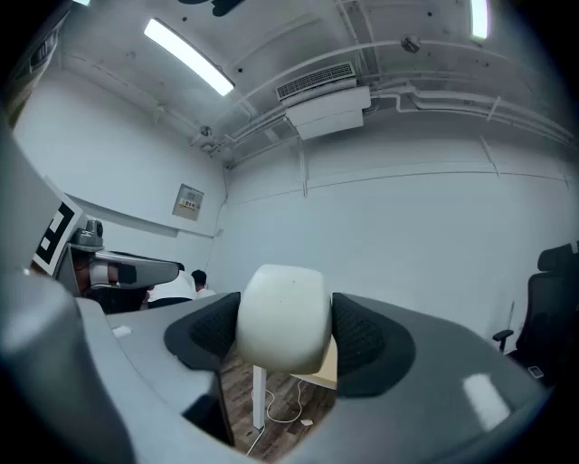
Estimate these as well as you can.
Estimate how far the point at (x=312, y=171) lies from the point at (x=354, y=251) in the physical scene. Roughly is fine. Approximately 1.1 m.
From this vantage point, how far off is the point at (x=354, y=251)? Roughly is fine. Approximately 1.2 m.
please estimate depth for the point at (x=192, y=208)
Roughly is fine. Approximately 1.9 m.
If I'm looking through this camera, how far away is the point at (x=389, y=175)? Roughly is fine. Approximately 1.2 m.
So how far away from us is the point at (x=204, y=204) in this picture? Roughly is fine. Approximately 2.1 m.
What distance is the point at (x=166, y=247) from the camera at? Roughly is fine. Approximately 1.6 m.
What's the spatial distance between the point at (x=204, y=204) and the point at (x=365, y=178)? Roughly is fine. Approximately 2.4 m.
